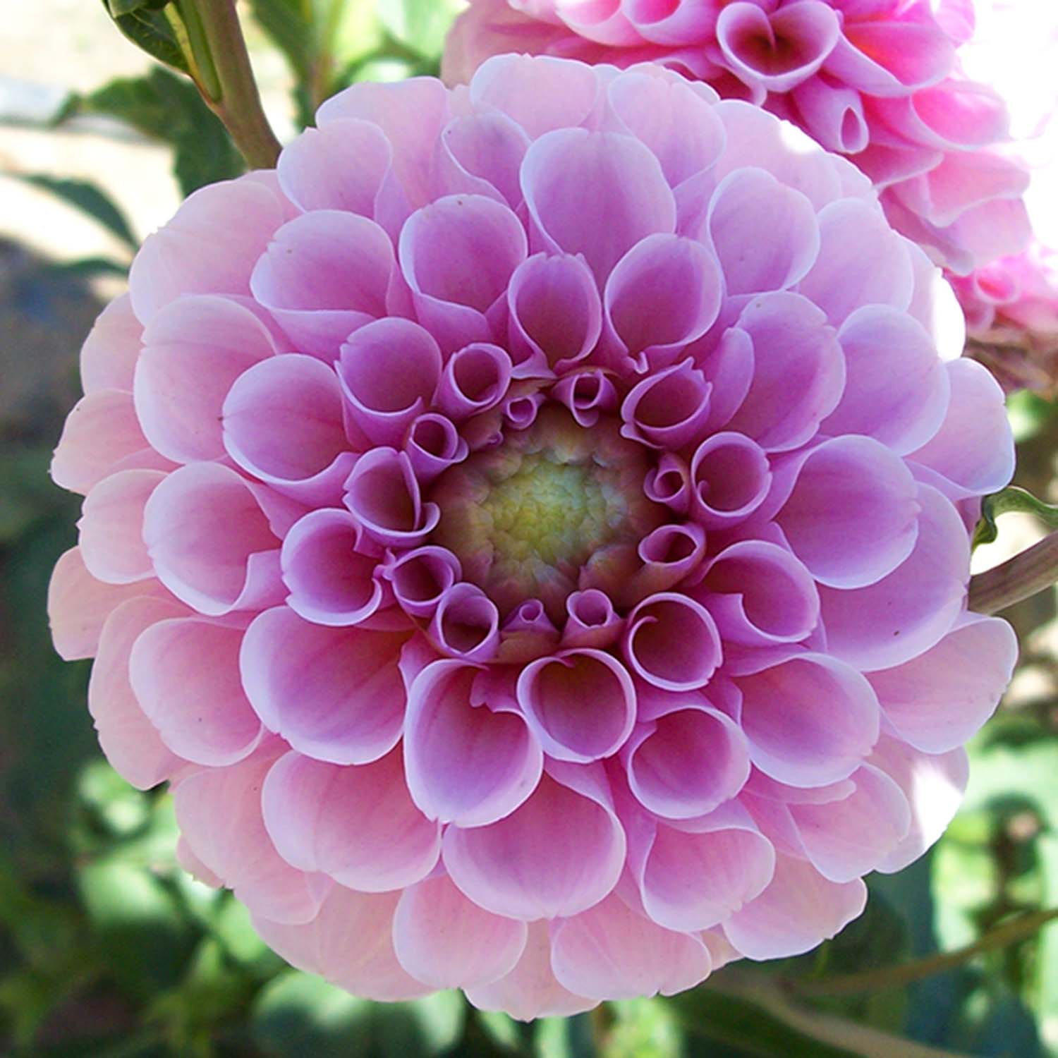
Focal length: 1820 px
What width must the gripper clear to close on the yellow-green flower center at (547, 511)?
2.2 cm.
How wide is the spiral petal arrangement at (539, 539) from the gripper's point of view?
8.9 cm.
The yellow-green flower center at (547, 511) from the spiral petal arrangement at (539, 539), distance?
0.3 cm.
